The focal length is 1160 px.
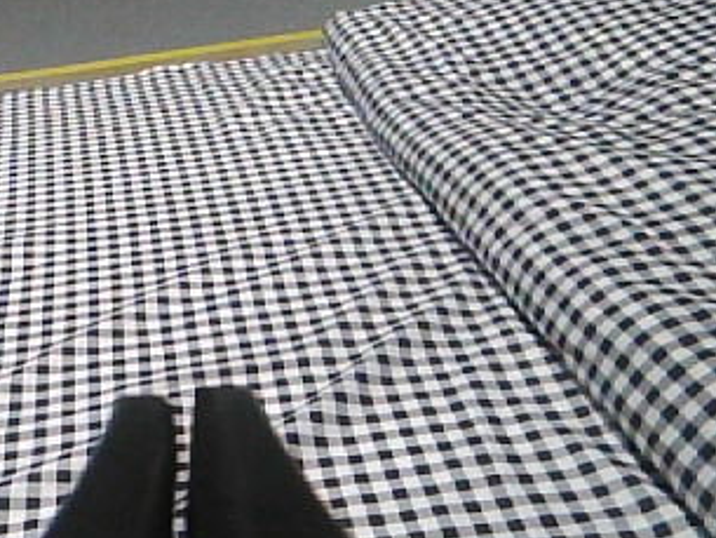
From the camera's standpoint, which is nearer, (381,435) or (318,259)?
(381,435)

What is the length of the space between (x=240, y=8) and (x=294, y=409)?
2633 millimetres

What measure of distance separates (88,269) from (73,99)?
1.482 feet

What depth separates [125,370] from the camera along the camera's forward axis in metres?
0.93

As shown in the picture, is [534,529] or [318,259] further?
[318,259]

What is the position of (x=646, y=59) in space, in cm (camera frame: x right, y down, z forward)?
(29.0, -21.4, 123.0)

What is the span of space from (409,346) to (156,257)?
0.921 ft

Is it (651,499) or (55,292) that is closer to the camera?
(651,499)

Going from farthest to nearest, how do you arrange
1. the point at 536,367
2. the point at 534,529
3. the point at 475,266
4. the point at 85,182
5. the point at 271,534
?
1. the point at 85,182
2. the point at 475,266
3. the point at 536,367
4. the point at 534,529
5. the point at 271,534

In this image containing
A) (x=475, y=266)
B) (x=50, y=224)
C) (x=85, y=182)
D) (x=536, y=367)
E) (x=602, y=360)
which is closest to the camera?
(x=602, y=360)

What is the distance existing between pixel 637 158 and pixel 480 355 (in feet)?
0.81

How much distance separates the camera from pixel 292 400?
88.6 centimetres

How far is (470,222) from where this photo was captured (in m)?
1.04

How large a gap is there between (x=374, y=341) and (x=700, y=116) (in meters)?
0.39

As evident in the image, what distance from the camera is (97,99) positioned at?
1447 mm

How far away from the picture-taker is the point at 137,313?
100.4 cm

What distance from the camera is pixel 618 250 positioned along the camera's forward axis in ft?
3.00

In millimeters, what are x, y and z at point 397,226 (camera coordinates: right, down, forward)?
(37, -39, 1105)

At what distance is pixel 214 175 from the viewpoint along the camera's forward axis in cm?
123.1

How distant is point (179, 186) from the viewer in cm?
121.3

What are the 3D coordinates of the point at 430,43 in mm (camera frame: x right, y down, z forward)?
(85, -260, 1356)

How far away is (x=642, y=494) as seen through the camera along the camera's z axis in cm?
78.5

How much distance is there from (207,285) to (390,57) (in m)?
0.44
